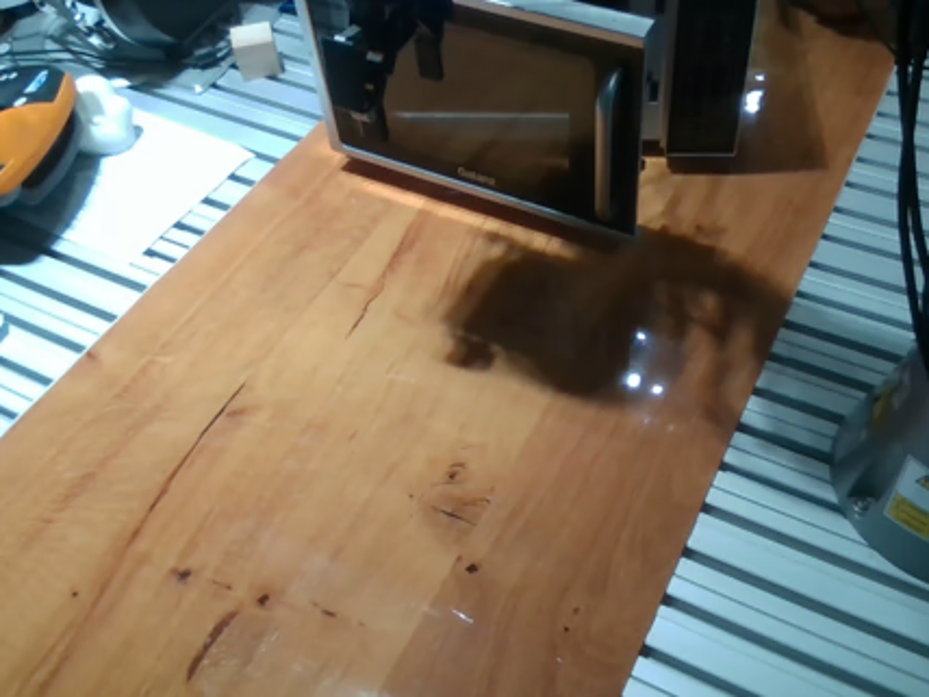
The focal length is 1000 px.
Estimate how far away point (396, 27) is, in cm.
75.2
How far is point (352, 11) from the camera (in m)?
0.734
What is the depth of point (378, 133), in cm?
80.1
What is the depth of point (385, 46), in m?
0.757
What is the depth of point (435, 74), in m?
0.858
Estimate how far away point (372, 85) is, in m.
0.765
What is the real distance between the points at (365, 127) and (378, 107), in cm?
2.0
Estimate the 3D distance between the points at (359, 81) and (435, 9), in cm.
13.0
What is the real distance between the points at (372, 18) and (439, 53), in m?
0.112
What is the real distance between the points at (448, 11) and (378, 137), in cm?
12.4
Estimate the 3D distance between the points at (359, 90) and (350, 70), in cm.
1.9
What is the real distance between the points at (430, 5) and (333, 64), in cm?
13.9
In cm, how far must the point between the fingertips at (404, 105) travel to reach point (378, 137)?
4.9
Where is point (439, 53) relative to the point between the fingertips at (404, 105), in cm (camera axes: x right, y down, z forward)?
2.9, -4.4, 0.3
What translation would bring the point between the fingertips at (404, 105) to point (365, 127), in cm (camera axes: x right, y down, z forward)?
-2.5, 2.7, -4.6
